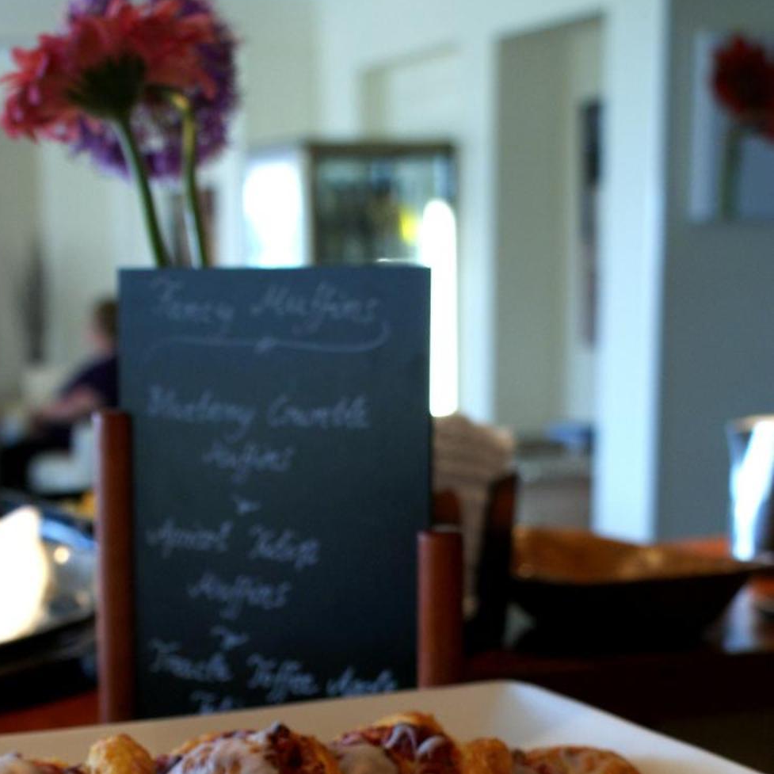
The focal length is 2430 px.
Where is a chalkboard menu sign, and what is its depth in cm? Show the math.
Pixel: (274, 481)
Edges: (264, 699), (287, 268)
Span in the image = √((287 − 264)² + (699 − 268)²) = 432 px
Actual span ≈ 21.2 cm
Distance = focal length × actual span ÷ span in the image = 2430 × 21.2 ÷ 432 = 119.2 cm
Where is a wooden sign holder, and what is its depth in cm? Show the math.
Pixel: (122, 581)
Edges: (97, 558), (461, 619)
Span in the image = √((461 − 97)² + (619 − 558)²) = 369 px
Actual span ≈ 18.5 cm
Distance = focal length × actual span ÷ span in the image = 2430 × 18.5 ÷ 369 = 121.8 cm
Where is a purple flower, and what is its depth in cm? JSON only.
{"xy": [160, 112], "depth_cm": 138.4}
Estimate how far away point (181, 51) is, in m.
1.304
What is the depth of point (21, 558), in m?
1.335
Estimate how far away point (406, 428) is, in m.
1.154
